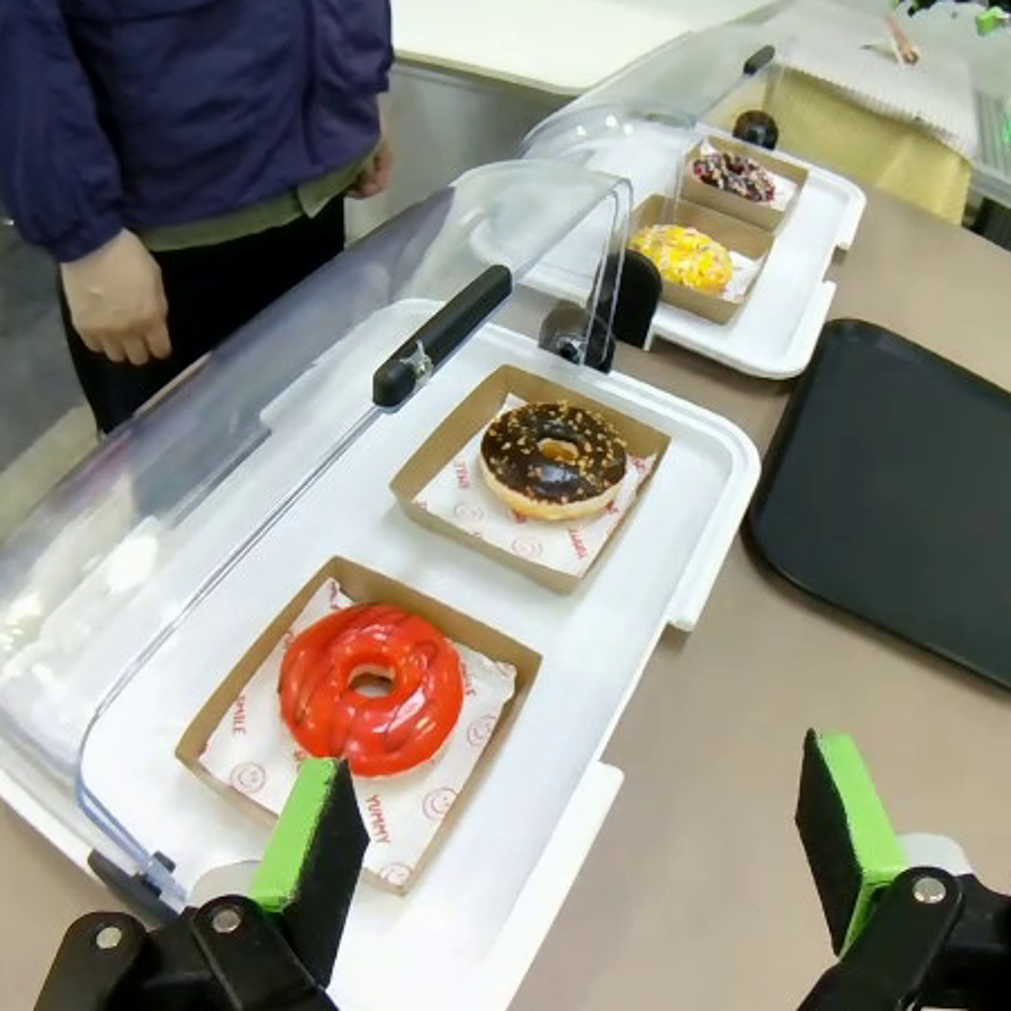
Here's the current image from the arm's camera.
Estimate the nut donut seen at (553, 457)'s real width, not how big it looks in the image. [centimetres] 9.2 cm.
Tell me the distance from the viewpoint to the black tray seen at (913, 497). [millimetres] 568 mm.
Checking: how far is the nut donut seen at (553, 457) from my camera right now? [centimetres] 51.6 cm.
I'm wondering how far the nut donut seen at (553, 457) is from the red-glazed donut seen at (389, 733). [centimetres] 21.8 cm.
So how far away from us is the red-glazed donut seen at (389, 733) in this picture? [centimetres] 37.2 cm.
